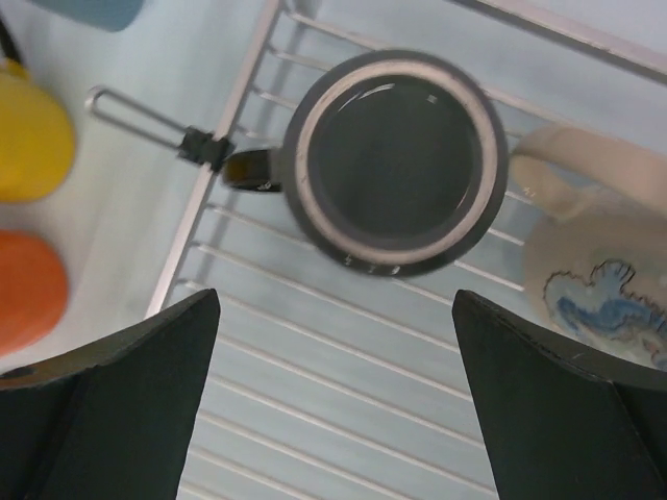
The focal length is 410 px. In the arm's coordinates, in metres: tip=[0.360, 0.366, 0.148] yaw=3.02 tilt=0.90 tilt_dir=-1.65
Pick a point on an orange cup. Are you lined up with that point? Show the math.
Orange cup: at (33, 276)
Spot straight below the gripper: (345, 278)
Gap right in the image ≈ -0.191 m
Gap up in the image ≈ 0.003 m
Image right, in the arm's axes = (cos(yaw), sin(yaw)) = (cos(3.02), sin(3.02)) = (-0.993, 0.121)
Image up, in the arm's axes = (-sin(yaw), cos(yaw)) = (-0.121, -0.993)
Move = gap right × image right + gap up × image up = -0.191 × (-0.993, 0.121) + 0.003 × (-0.121, -0.993) = (0.189, -0.026) m
New position = tip + move = (0.360, 0.366) + (0.189, -0.026) = (0.549, 0.340) m
Length of the move = √(0.189² + (-0.026)²) = 0.191 m
Lined up (within 0.02 m)? 0.191 ≥ 0.02, so no
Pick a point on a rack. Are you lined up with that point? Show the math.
Rack: at (337, 396)
Spot straight below the gripper: (345, 278)
Gap right in the image ≈ -0.006 m
Gap up in the image ≈ -0.081 m
Image right, in the arm's axes = (cos(yaw), sin(yaw)) = (cos(3.02), sin(3.02)) = (-0.993, 0.121)
Image up, in the arm's axes = (-sin(yaw), cos(yaw)) = (-0.121, -0.993)
Move = gap right × image right + gap up × image up = -0.006 × (-0.993, 0.121) + (-0.081) × (-0.121, -0.993) = (0.016, 0.080) m
New position = tip + move = (0.360, 0.366) + (0.016, 0.080) = (0.376, 0.446) m
Length of the move = √(0.016² + 0.080²) = 0.082 m
Lined up (within 0.02 m)? 0.082 ≥ 0.02, so no
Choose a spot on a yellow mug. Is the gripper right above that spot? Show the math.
Yellow mug: at (35, 127)
Spot straight below the gripper: (345, 278)
Gap right in the image ≈ -0.181 m
Gap up in the image ≈ 0.092 m
Image right, in the arm's axes = (cos(yaw), sin(yaw)) = (cos(3.02), sin(3.02)) = (-0.993, 0.121)
Image up, in the arm's axes = (-sin(yaw), cos(yaw)) = (-0.121, -0.993)
Move = gap right × image right + gap up × image up = -0.181 × (-0.993, 0.121) + 0.092 × (-0.121, -0.993) = (0.169, -0.113) m
New position = tip + move = (0.360, 0.366) + (0.169, -0.113) = (0.529, 0.253) m
Length of the move = √(0.169² + (-0.113)²) = 0.203 m
Lined up (within 0.02 m)? 0.203 ≥ 0.02, so no
